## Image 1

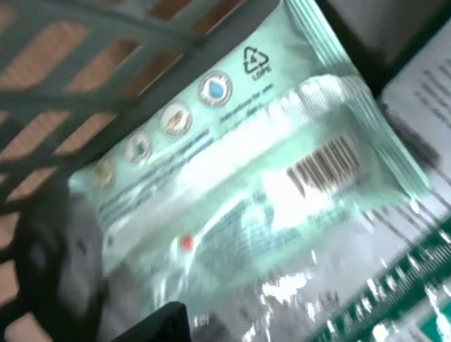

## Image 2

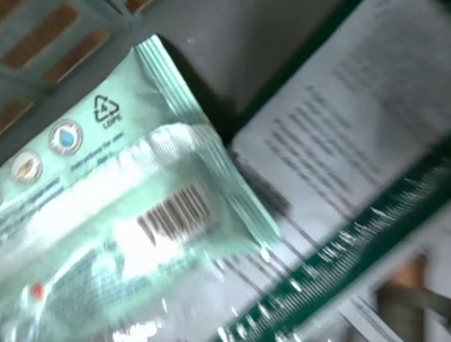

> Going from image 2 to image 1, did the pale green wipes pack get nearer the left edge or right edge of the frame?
Right edge.
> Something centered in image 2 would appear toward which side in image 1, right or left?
Right.
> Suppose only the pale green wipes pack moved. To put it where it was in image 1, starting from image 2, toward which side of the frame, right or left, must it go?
Right.
